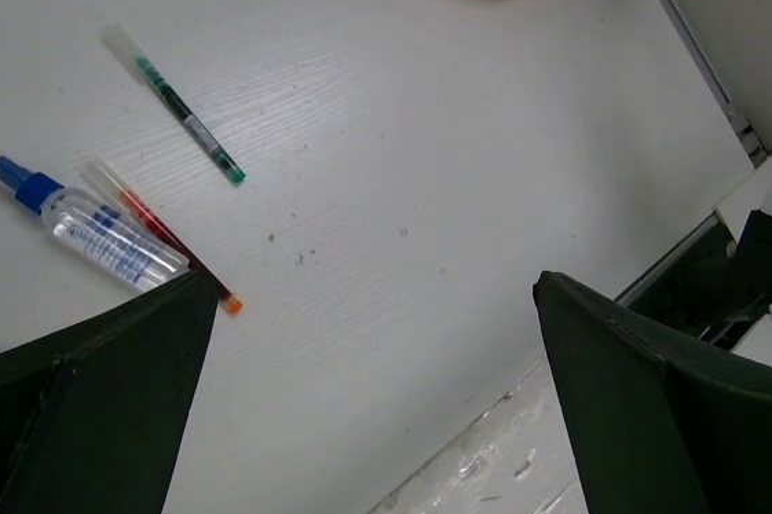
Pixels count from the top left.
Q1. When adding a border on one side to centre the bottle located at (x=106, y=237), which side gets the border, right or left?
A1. left

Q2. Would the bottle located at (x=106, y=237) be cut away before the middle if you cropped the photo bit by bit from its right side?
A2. no

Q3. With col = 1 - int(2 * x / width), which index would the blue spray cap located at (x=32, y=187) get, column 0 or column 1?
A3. column 1

